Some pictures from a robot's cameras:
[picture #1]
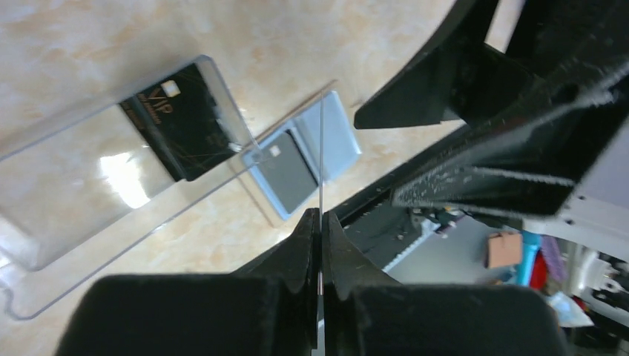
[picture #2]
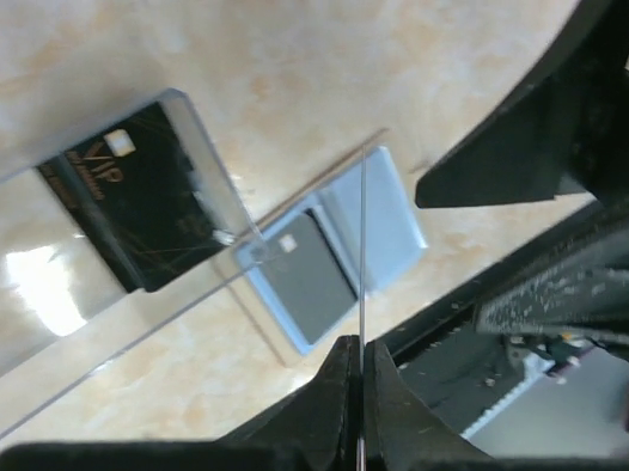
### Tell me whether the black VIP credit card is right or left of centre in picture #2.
Left.

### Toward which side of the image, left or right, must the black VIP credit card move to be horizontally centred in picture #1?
Right.

